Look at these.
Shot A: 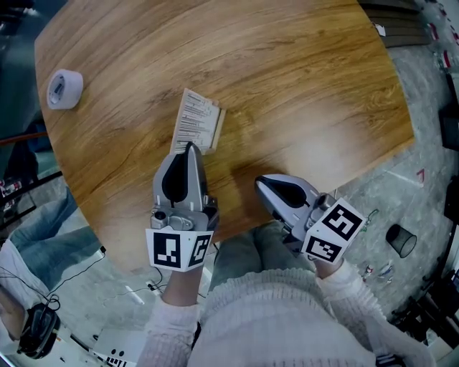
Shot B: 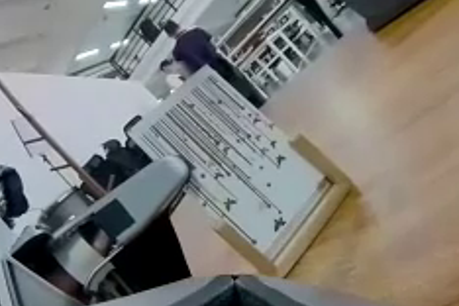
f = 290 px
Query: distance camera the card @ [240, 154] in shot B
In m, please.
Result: Roughly 0.227 m.
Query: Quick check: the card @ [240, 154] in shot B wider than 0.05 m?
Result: Yep.
